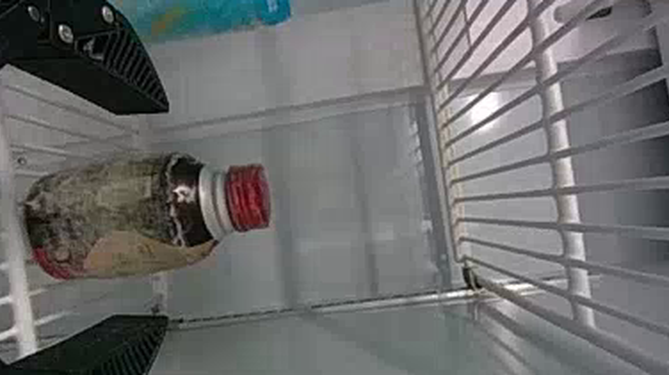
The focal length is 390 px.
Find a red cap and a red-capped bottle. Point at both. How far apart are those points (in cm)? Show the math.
Red cap: at (249, 207), depth ≈ 20.6 cm
Red-capped bottle: at (132, 217), depth ≈ 20.0 cm
Offset across the image ≈ 6.0 cm
Depth offset = 20.6 - 20.0 = 0.6 cm
Distance = sqrt(offset across the image^2 + depth offset^2) = sqrt(6.0^2 + 0.6^2) = 6.0 cm
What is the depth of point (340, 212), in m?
0.38
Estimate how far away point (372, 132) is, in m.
0.38
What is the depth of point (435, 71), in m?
0.34
